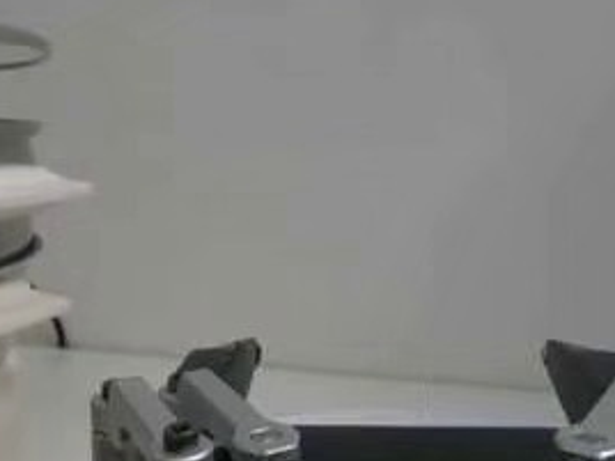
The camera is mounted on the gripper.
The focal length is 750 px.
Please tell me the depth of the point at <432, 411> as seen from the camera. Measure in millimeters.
624 mm
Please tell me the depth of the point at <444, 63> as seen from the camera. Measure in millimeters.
658 mm
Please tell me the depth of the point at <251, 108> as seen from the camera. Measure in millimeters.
694 mm
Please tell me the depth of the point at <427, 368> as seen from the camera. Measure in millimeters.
698 mm
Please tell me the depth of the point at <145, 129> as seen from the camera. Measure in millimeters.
715 mm
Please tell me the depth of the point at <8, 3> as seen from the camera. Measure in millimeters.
722 mm
